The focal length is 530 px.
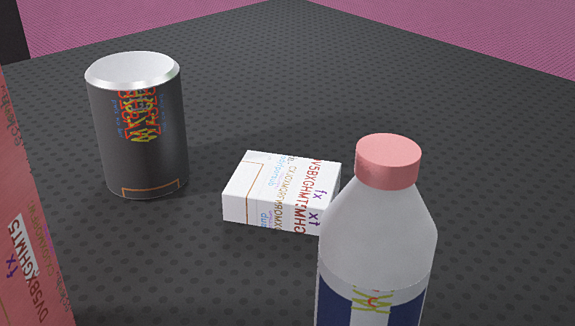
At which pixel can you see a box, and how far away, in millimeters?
(280, 191), 427 millimeters

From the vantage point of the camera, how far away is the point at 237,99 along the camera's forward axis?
0.631 metres

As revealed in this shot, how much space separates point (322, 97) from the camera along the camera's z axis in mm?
638

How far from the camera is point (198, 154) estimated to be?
52.5 centimetres

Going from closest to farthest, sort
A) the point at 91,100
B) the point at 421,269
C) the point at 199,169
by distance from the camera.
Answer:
the point at 421,269 → the point at 91,100 → the point at 199,169

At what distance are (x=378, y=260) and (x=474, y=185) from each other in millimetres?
274

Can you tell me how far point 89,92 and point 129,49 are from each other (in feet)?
1.199

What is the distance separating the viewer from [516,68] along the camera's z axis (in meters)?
0.726

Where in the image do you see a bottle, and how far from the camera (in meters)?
[376,244], 0.246 meters

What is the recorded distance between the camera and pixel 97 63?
1.418 ft

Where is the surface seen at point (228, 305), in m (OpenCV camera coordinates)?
(-0.040, 0.097, 0.363)

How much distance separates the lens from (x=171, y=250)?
408 mm

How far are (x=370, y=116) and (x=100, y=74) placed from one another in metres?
0.302

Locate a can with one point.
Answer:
(139, 123)

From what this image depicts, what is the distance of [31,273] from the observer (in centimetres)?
27.3

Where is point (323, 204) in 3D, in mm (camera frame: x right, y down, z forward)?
(28, 32, 414)

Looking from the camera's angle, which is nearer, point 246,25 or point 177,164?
point 177,164

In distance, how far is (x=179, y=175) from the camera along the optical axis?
1.524 feet

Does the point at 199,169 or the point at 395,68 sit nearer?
the point at 199,169

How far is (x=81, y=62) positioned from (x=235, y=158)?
0.326 m
